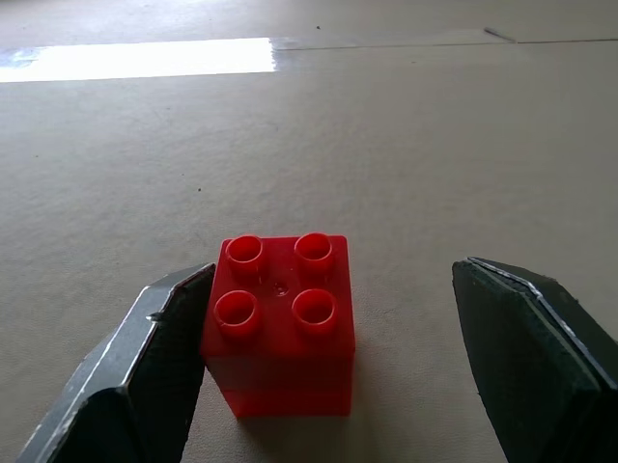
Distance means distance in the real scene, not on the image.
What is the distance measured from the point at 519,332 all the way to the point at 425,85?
193mm

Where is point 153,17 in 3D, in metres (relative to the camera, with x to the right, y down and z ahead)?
(-0.139, -0.197, 0.346)

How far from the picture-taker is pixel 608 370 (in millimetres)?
55

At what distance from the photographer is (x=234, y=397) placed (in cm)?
9.2

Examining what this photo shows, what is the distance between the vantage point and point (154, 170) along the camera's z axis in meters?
0.184

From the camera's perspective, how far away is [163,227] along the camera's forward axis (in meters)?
0.156

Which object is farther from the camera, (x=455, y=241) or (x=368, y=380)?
(x=455, y=241)

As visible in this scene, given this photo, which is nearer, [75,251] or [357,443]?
[357,443]

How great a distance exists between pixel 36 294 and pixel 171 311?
0.094 m

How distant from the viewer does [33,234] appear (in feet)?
0.518

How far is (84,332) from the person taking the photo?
0.406 feet

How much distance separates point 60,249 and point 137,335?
0.110 metres

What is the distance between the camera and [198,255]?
0.471ft

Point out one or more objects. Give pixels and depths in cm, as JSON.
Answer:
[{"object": "red cube", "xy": [282, 324], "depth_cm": 7.9}]

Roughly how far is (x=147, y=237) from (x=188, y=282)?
7.6cm

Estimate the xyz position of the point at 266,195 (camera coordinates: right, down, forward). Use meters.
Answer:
(-0.016, -0.016, 0.166)

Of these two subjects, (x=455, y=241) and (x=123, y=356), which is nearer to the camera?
(x=123, y=356)

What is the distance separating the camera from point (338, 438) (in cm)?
9.8
